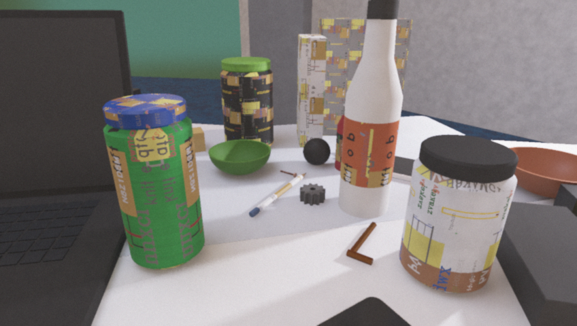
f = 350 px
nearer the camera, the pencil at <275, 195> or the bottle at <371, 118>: the bottle
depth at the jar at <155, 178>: 11.1 in
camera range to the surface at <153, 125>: 10.6 in
